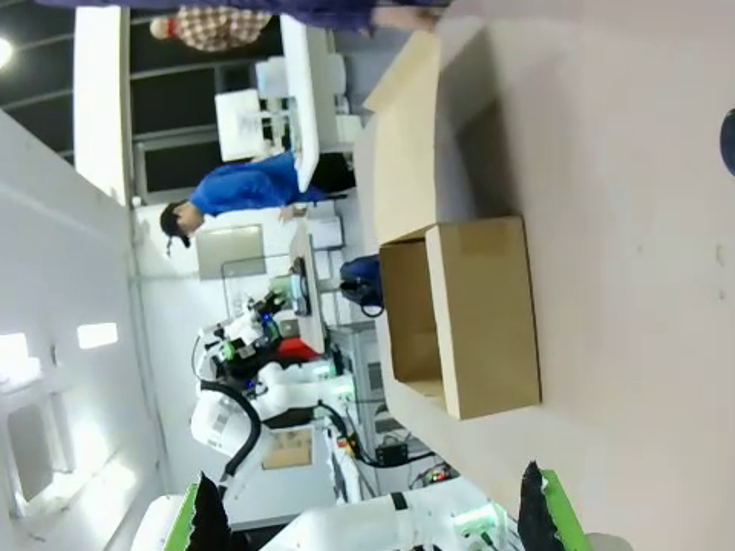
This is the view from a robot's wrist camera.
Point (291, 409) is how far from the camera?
3.085 m
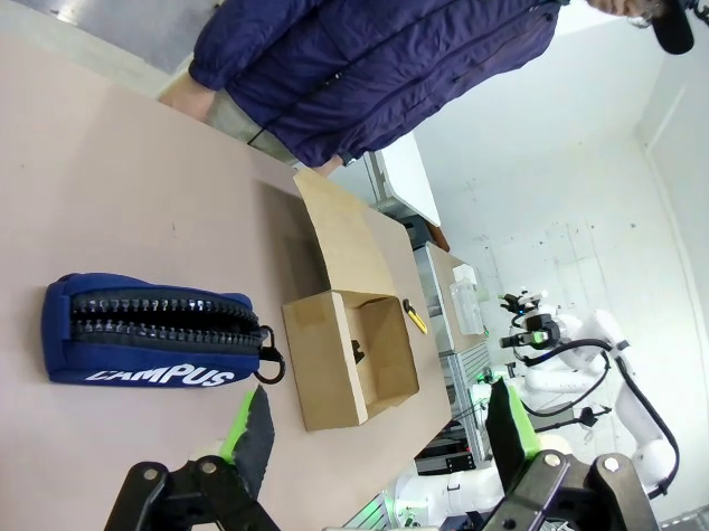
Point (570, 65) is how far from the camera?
2.057 m
